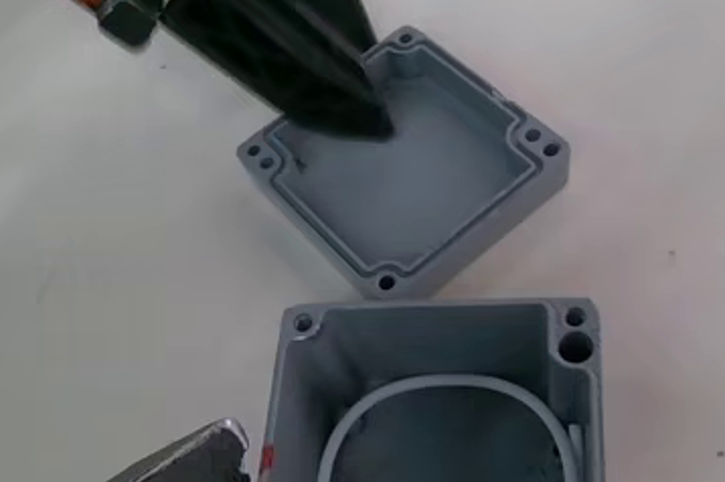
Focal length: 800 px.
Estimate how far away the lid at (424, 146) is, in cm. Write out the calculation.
Actual size: about 6.9 cm
Edge pixels: (312, 239), (495, 89)
Size in the image = sqrt((495 - 312)^2 + (239 - 89)^2) = 237 px
Distance = focal length * actual size / size in the image = 800 * 6.9 / 237 = 23.3 cm
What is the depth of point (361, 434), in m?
0.186
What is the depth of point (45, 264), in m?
0.244
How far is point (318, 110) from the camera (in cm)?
22.6
